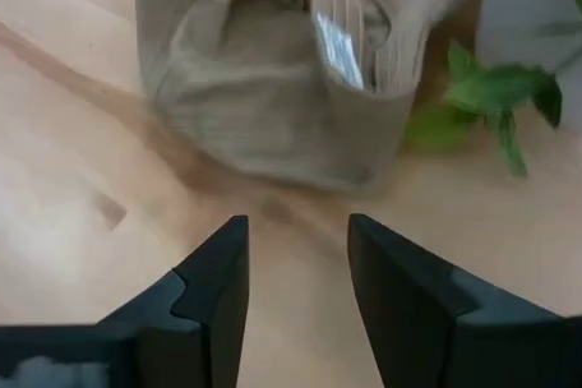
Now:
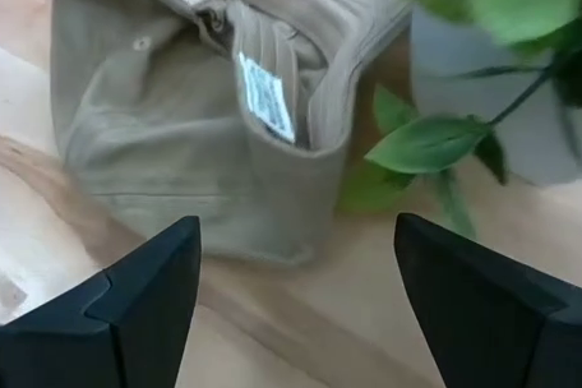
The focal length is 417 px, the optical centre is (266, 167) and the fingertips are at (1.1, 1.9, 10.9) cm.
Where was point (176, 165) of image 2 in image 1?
[258, 104]
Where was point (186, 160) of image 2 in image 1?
[267, 100]
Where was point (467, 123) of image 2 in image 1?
[535, 70]
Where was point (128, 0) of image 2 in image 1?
out of view
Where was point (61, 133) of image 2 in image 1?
[151, 74]
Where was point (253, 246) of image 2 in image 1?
[325, 174]
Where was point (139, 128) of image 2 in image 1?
[223, 71]
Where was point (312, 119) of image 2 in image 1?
[379, 69]
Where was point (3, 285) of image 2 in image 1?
[105, 202]
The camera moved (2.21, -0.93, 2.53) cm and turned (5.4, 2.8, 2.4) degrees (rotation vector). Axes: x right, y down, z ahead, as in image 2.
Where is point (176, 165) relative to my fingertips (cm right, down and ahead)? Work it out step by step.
Same point in image 1: (258, 104)
Lens distortion: small
Without the rotation = (258, 104) rotated by (-5.4, -2.8, -2.4) degrees = (236, 144)
Parallax in x = 236 - 176 = 60 px
Pixels from centre = 236 - 266 = -30 px
Depth = (focal length · move right - pixels from centre · move ahead) / parallax = (417 · 2.21 - (-30) · 2.53) / 60 = (921.57 - (-75.9)) / 60 = 997.47 / 60 = 16.6 cm
Right of the camera = (x - centre x) · depth / focal length = (176 - 266) · 16.6 / 417 = -3.6 cm
Down from the camera = (y - centre y) · depth / focal length = (165 - 167) · 16.6 / 417 = -0.1 cm
Offset = (right, down, depth) - fingertips = (-3.6, -0.1, 16.6) - (1.1, 1.9, 10.9) = (-4.7, -2.0, 5.7) cm
Would the fingertips close on that exact spot? no
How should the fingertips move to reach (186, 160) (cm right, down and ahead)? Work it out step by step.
Same point in image 1: (267, 100)
Lens distortion: small
Without the rotation = (267, 100) rotated by (-5.4, -2.8, -2.4) degrees = (245, 140)
Parallax in x = 245 - 186 = 59 px
Pixels from centre = 245 - 266 = -21 px
Depth = (focal length · move right - pixels from centre · move ahead) / parallax = (417 · 2.21 - (-21) · 2.53) / 59 = (921.57 - (-53.13)) / 59 = 974.7 / 59 = 16.5 cm
Right of the camera = (x - centre x) · depth / focal length = (186 - 266) · 16.5 / 417 = -3.2 cm
Down from the camera = (y - centre y) · depth / focal length = (160 - 167) · 16.5 / 417 = -0.3 cm
Offset = (right, down, depth) - fingertips = (-3.2, -0.3, 16.5) - (1.1, 1.9, 10.9) = (-4.3, -2.2, 5.6) cm
Would the fingertips close on that exact spot? no
